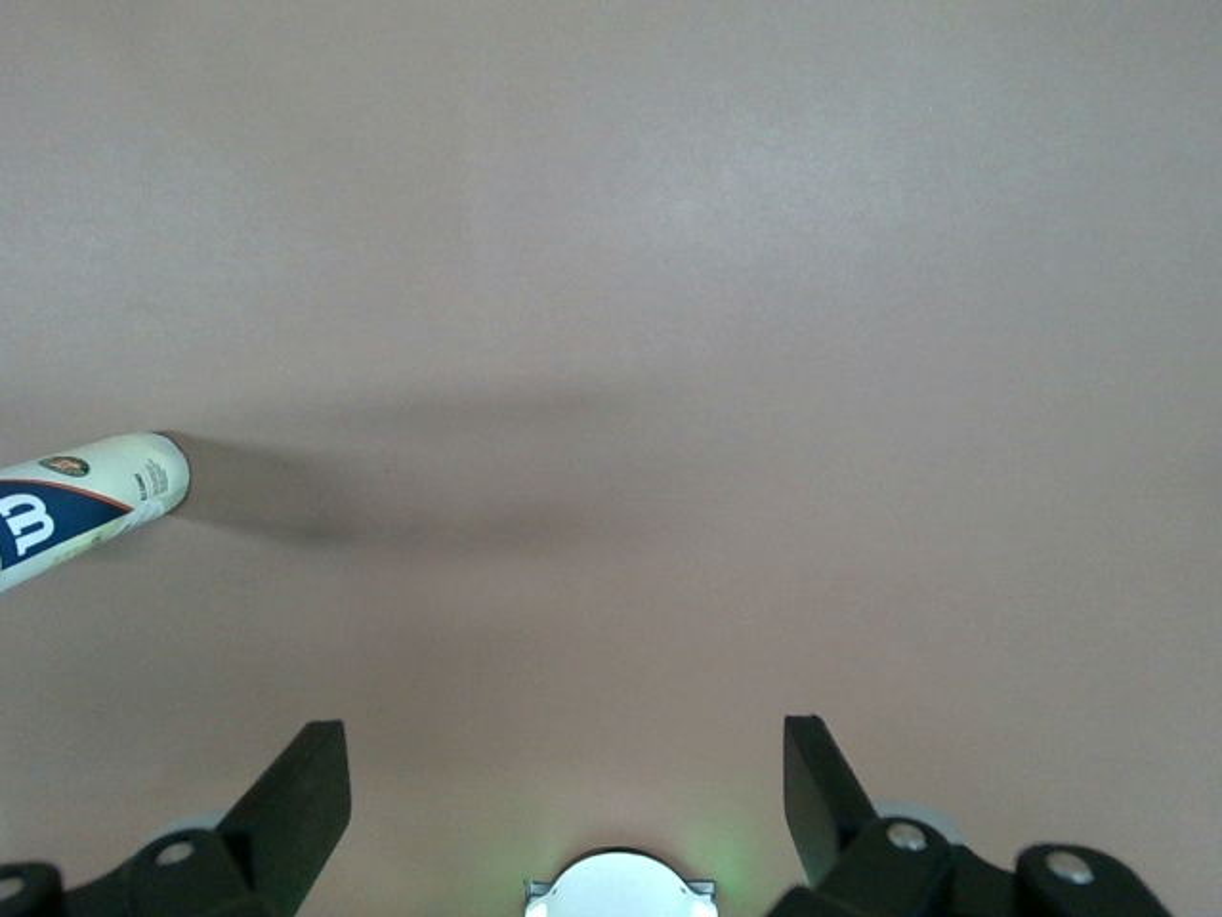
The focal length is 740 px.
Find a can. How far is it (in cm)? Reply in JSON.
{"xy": [69, 501], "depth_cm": 49.8}
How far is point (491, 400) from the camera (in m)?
0.612
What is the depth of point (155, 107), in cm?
56.5
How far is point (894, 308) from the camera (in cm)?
58.2
